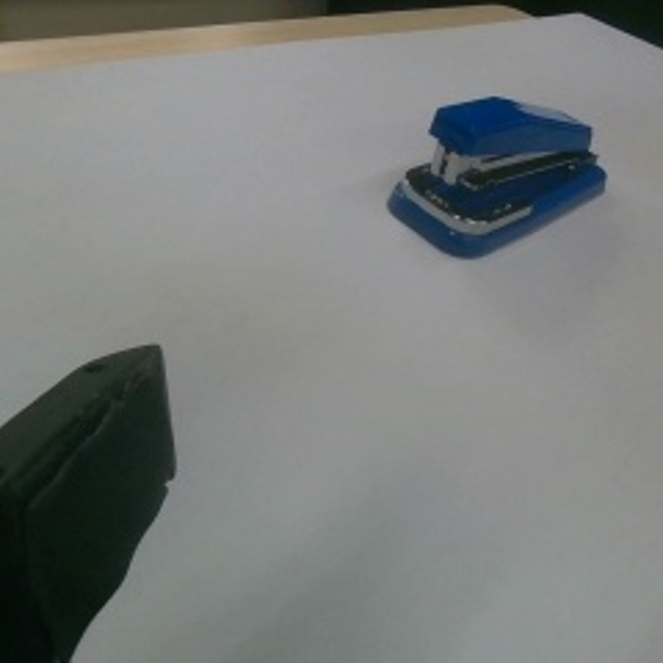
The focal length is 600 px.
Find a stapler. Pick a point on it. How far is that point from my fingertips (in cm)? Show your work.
Where the fingertips would meet: pixel (429, 371), depth ≈ 11.4 cm
Stapler: pixel (509, 172), depth ≈ 28.9 cm
Ahead = object depth - fingertip depth = 28.9 - 11.4 = 17.5 cm
Right of the fingertips ≈ 5.3 cm
Down from the fingertips ≈ -8.4 cm
Total distance = √(ahead² + right² + down²) = √(17.5² + 5.3² + (-8.4)²) = 20.1 cm
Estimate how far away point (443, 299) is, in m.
0.252
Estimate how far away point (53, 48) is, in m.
0.382
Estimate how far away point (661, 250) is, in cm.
31.3
